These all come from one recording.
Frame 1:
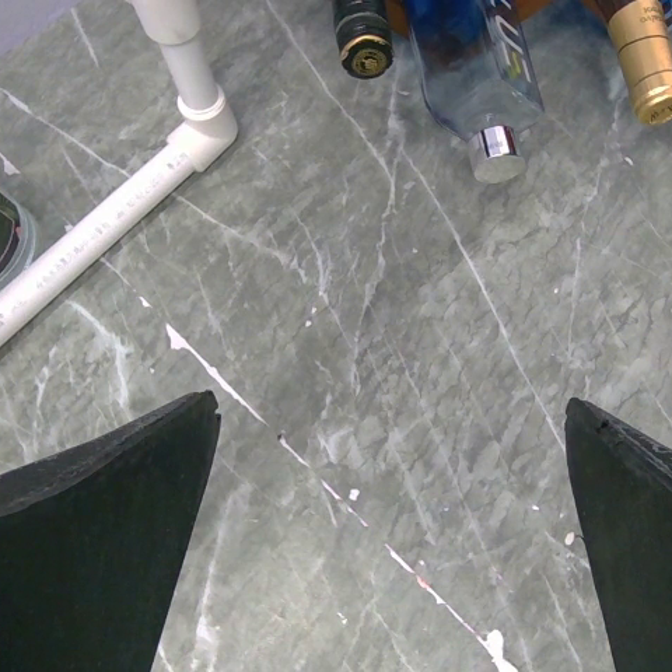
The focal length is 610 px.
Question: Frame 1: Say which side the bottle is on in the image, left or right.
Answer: right

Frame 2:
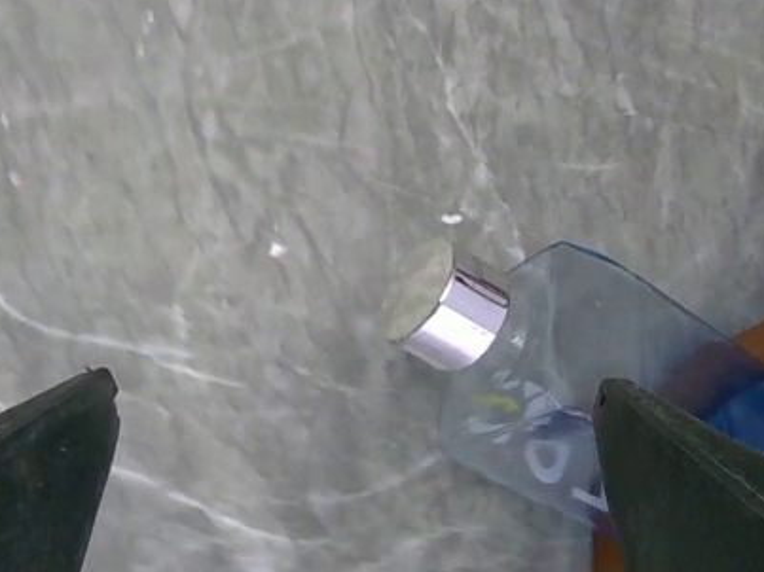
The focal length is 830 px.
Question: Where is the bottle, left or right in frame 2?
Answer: right

